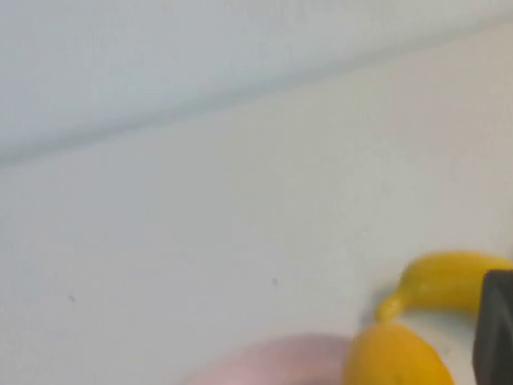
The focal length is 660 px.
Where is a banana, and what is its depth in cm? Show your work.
Location: (449, 280)
Endpoints: (455, 250), (459, 311)
Size in the image = sqrt((459 - 455)**2 + (311 - 250)**2) = 61 px
Real size ~ 4.3 cm
Depth = focal length * real size / size in the image = 660 * 4.3 / 61 = 46.5 cm
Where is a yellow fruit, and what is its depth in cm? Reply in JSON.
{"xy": [393, 381], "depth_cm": 33.2}
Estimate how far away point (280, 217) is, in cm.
58.7
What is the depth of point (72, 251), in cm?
58.9
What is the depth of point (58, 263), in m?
0.579
